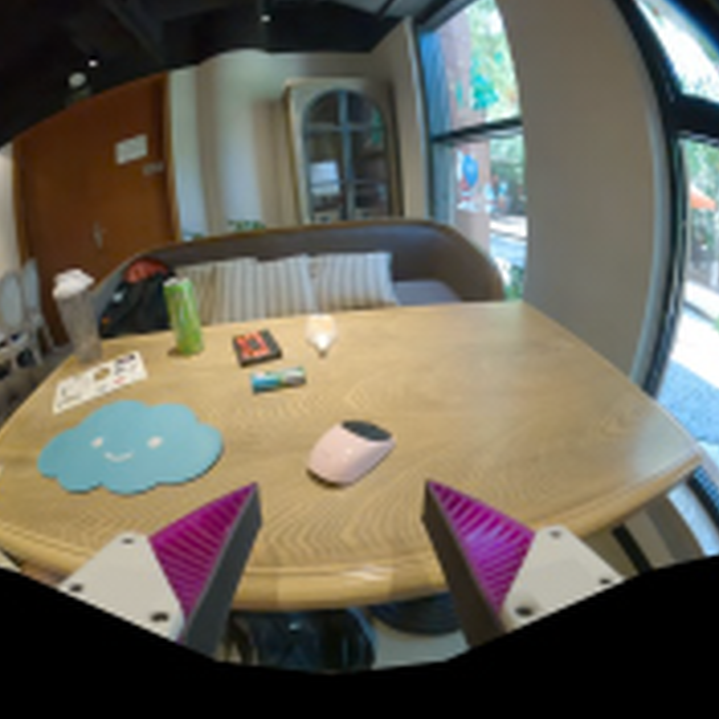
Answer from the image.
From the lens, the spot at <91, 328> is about 2.1 feet away.
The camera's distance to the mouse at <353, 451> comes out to 1.2 feet.
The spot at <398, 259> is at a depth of 5.4 feet.
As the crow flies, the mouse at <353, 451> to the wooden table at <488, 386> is 0.9 feet.
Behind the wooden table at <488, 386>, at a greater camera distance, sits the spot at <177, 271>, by 3.5 feet.
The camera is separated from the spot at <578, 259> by 3.5 feet.
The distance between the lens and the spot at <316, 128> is 7.7 feet.
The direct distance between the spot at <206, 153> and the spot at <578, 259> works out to 9.6 feet.
